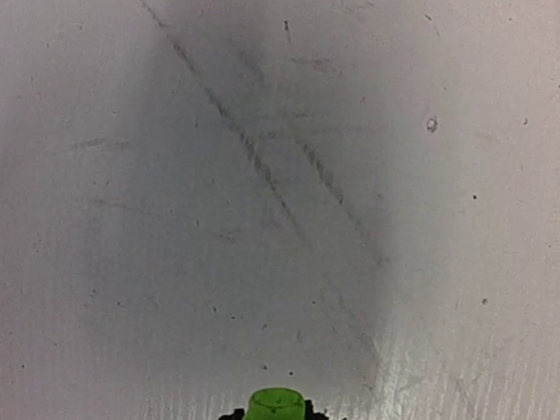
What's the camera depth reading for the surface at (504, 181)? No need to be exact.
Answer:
15 centimeters.
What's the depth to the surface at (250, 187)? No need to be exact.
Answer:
Close to 15 centimeters.
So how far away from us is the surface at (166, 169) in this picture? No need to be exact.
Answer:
That's 15 centimeters.
